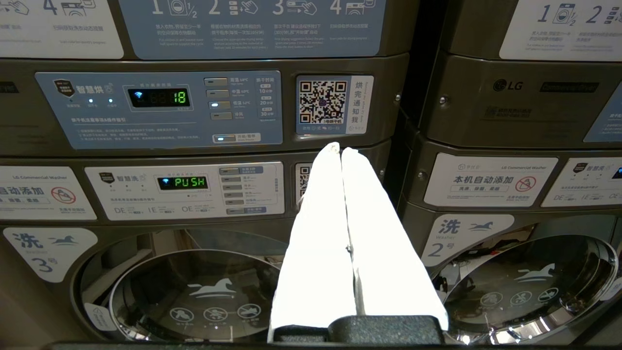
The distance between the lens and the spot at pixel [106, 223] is 50.5 cm.
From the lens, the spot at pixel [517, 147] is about 47.4 cm away.
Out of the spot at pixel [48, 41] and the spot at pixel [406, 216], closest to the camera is the spot at pixel [48, 41].
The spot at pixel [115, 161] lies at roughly 43.4 cm from the camera.
